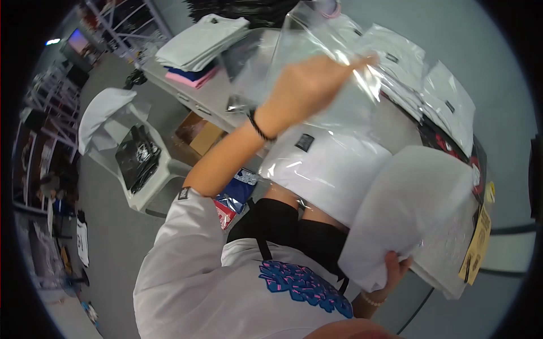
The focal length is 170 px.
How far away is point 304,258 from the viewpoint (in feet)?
1.407

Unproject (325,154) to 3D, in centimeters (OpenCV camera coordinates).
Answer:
(10.5, -5.2, 36.6)

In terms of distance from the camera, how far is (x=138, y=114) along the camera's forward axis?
25.70 inches

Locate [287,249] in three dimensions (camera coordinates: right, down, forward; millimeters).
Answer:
(28, 196, 447)

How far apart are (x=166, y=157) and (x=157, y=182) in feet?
0.402

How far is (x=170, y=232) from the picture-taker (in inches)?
7.67

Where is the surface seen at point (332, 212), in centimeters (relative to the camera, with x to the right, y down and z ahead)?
(12.1, 7.5, 36.5)

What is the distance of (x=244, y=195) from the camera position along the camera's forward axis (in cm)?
101.0

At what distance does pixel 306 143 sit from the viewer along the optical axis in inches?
14.65

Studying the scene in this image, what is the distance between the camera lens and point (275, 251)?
429 millimetres

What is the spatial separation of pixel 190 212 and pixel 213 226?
52 mm

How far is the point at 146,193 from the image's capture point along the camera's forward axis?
0.645 metres

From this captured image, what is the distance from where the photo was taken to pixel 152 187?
2.132 ft

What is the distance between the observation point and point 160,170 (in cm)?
66.3
